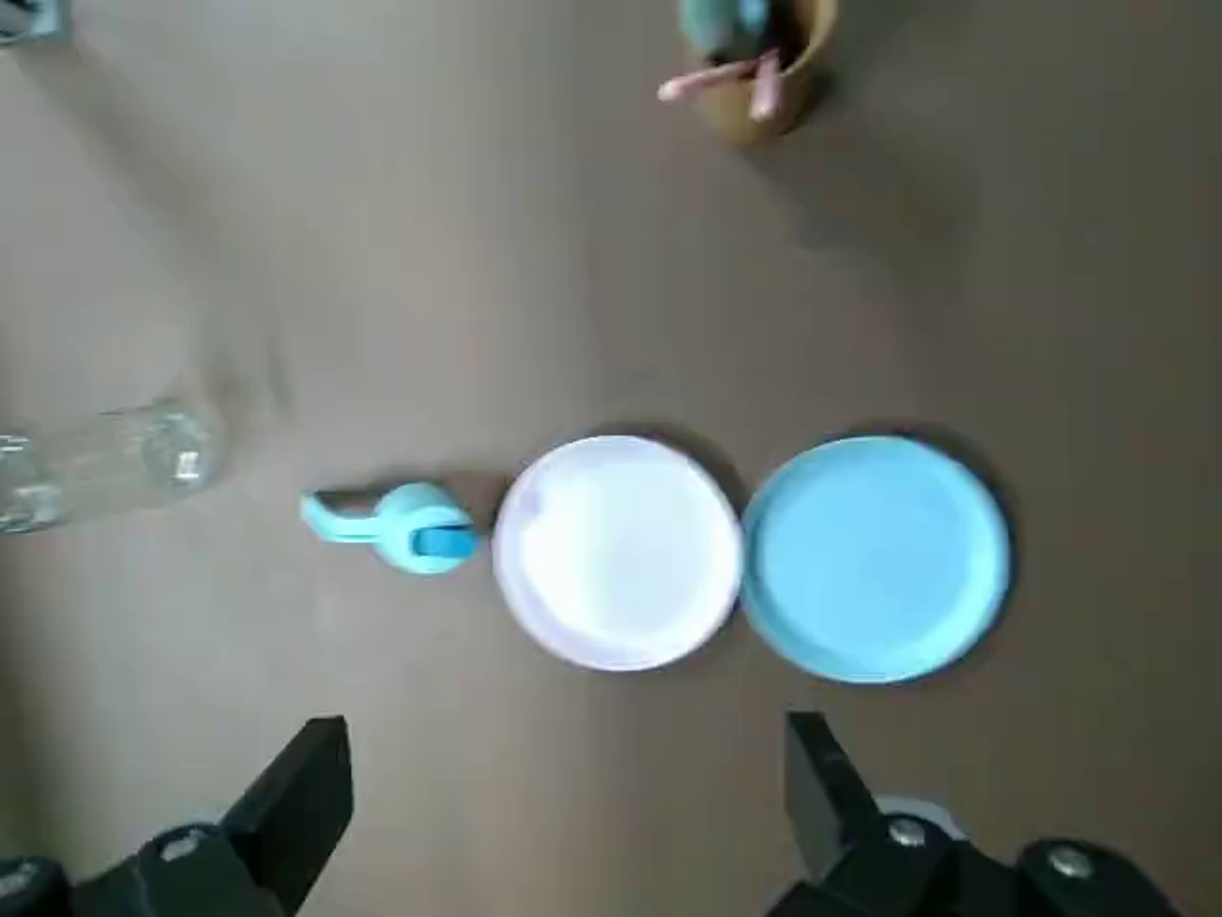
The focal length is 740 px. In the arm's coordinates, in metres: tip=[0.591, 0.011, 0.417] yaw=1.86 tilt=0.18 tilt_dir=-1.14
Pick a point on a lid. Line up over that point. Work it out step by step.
Lid: pixel (394, 530)
Where the gripper would land: (700, 458)
Gap right in the picture ≈ -0.216 m
Gap up in the picture ≈ -0.047 m
Picture right, in the arm's axes = (cos(yaw), sin(yaw)) = (cos(1.86), sin(1.86)) = (-0.285, 0.958)
Picture up, in the arm's axes = (-sin(yaw), cos(yaw)) = (-0.958, -0.285)
Move = gap right × picture right + gap up × picture up = -0.216 × (-0.285, 0.958) + (-0.047) × (-0.958, -0.285) = (0.107, -0.194) m
Target = tip + move = (0.591, 0.011) + (0.107, -0.194) = (0.698, -0.183) m
Distance to move = √(0.107² + (-0.194)²) = 0.222 m
Lined up before the move (within 0.02 m)? 0.222 ≥ 0.02, so no
